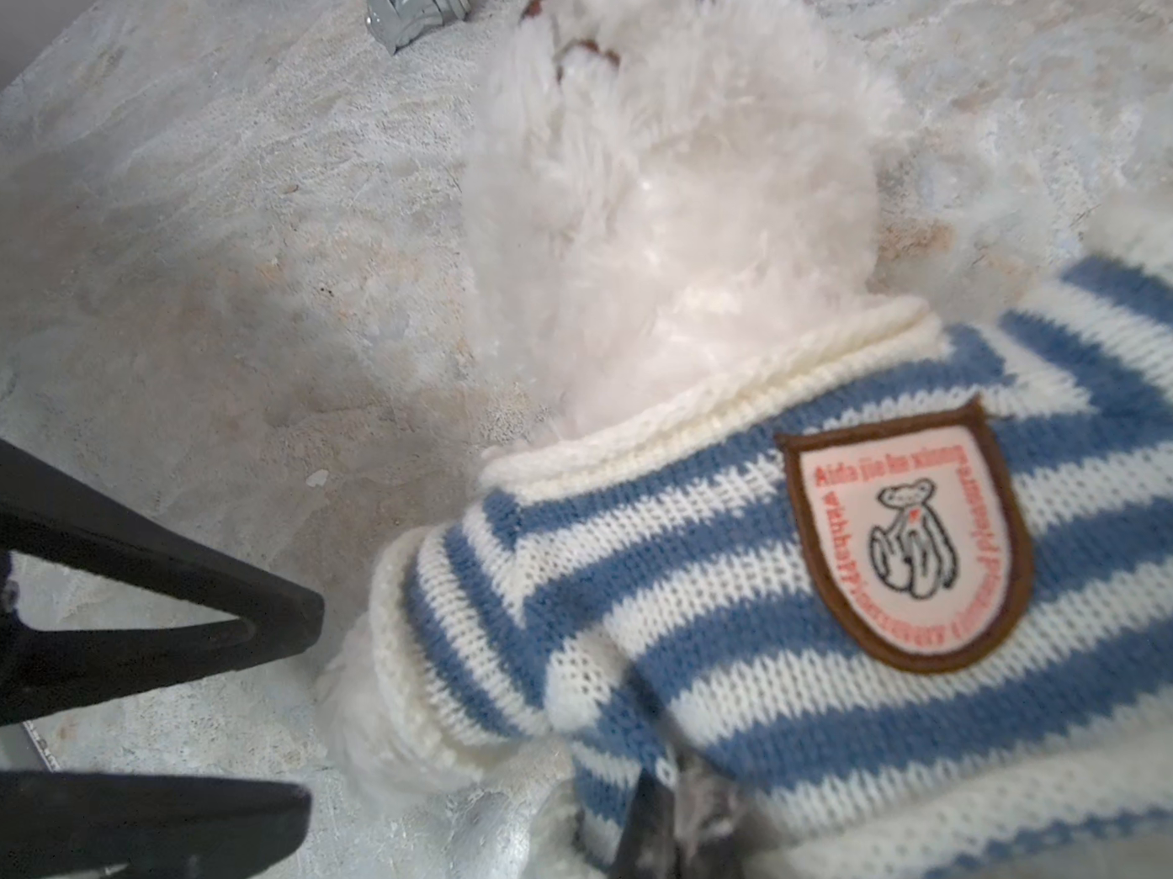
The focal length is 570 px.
narrower than 0.5 inches, the badge at pixel (x=914, y=533)? Return a boolean. -> false
distance camera the blue-and-white striped sweater at pixel (x=611, y=604)
I need it in inches. -> about 3.8 inches
At what distance from the camera does the badge at pixel (x=914, y=533) appear in inches? -> about 3.3 inches
